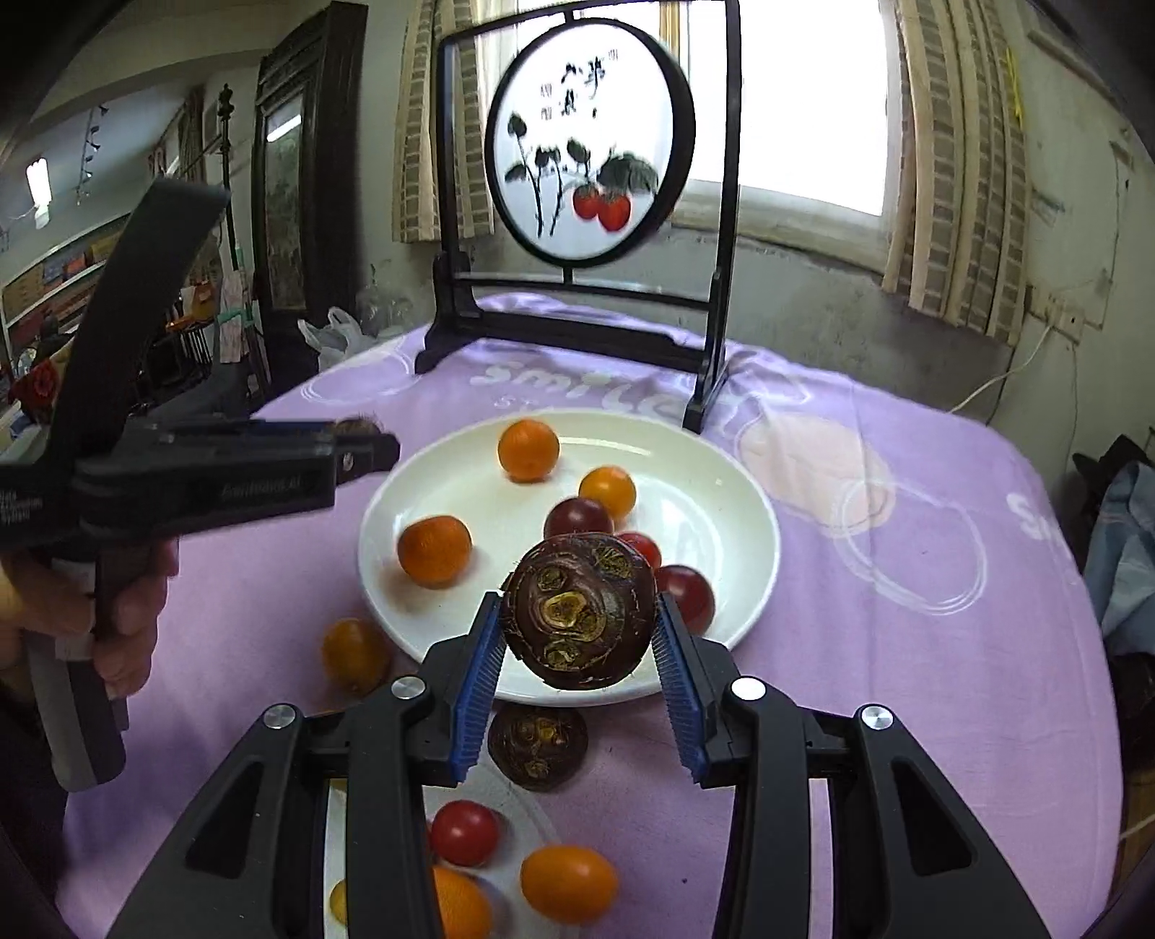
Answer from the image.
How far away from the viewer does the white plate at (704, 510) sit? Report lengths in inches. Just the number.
11.8
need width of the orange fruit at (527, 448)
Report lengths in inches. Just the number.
1.7
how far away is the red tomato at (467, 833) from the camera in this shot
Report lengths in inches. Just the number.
5.2
